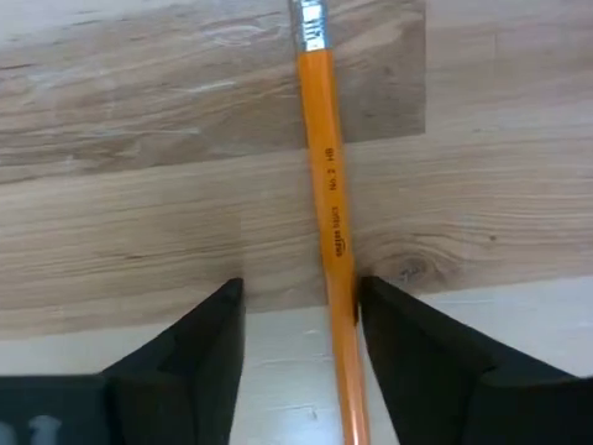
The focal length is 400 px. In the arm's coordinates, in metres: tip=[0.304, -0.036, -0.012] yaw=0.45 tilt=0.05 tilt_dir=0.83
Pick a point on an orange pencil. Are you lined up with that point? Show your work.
Orange pencil: at (314, 59)
Spot straight below the gripper: (301, 294)
Gap right in the picture ~ 0.001 m
Gap up in the picture ~ 0.059 m
Picture right, in the arm's axes = (cos(yaw), sin(yaw)) = (cos(0.45), sin(0.45)) = (0.900, 0.435)
Picture up, in the arm's axes = (-sin(yaw), cos(yaw)) = (-0.435, 0.900)
Move = gap right * picture right + gap up * picture up = 0.001 * (0.900, 0.435) + 0.059 * (-0.435, 0.900) = (-0.025, 0.054) m
New position = tip + move = (0.304, -0.036) + (-0.025, 0.054) = (0.279, 0.018) m
Length of the move = sqrt((-0.025)**2 + 0.054**2) = 0.060 m
Lined up (within 0.02 m)? 0.060 >= 0.02, so no
